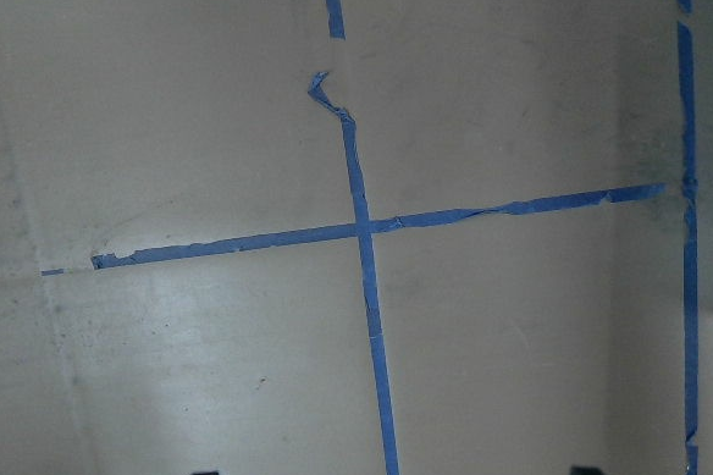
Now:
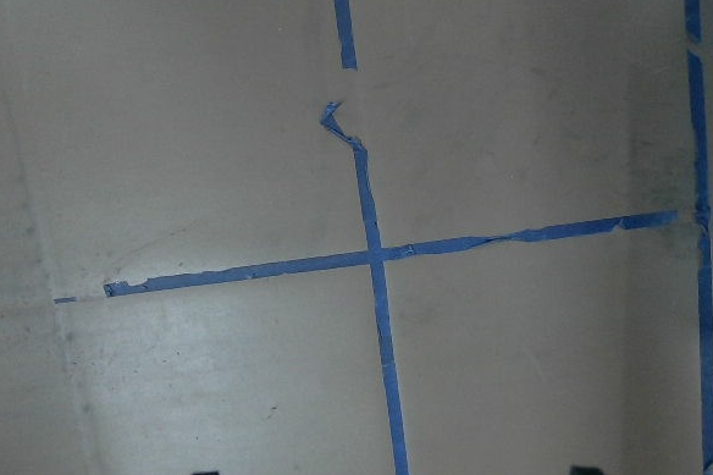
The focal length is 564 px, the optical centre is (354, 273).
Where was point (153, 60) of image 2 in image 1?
[138, 28]
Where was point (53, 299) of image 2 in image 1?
[40, 271]
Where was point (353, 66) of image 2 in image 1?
[341, 36]
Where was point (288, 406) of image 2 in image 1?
[277, 377]
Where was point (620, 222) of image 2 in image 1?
[607, 195]
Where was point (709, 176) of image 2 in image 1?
[697, 149]
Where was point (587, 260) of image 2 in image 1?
[574, 233]
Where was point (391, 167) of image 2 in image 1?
[379, 139]
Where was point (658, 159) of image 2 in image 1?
[646, 131]
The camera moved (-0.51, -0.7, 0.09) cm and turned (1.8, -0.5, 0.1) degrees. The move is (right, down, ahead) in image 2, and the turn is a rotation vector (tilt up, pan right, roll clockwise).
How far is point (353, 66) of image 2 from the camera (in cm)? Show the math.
Match in image 1: (341, 36)
Lens distortion: small
Without the rotation = (341, 36) rotated by (-1.8, 0.5, -0.1) degrees = (346, 57)
Parallax in y = 57 - 66 = -9 px, too small to triangulate
Estimated depth: about 39.9 cm
